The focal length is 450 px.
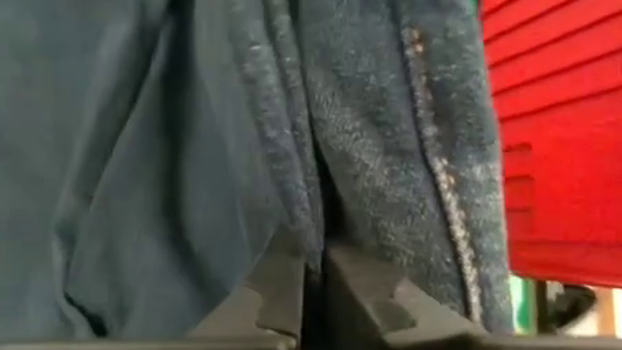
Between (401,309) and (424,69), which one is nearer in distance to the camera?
(401,309)

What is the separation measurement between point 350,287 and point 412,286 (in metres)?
0.010

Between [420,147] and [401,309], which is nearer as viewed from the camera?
[401,309]

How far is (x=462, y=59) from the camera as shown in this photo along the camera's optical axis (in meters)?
0.090

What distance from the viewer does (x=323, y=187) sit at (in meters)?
0.098

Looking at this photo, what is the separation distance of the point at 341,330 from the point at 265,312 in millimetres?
26

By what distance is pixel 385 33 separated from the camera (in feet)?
0.307

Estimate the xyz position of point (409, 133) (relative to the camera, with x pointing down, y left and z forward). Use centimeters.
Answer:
(-0.8, -2.0, 9.2)

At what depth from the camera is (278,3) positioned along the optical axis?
9.6cm

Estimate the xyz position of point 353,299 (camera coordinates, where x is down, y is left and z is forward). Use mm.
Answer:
(20, -7, 74)

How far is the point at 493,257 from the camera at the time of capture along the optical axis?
8.9 centimetres

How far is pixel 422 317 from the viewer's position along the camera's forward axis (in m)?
0.065

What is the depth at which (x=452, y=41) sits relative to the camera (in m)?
0.090

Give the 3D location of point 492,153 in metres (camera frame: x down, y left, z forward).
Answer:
(-0.004, -0.035, 0.091)

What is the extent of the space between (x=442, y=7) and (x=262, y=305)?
0.217 feet

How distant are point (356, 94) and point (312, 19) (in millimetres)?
20

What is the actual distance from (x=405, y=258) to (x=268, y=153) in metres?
0.035

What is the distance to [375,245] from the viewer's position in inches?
3.62

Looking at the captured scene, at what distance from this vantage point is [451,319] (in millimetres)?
65

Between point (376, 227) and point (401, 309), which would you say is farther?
point (376, 227)

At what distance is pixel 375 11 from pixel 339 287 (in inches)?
2.23
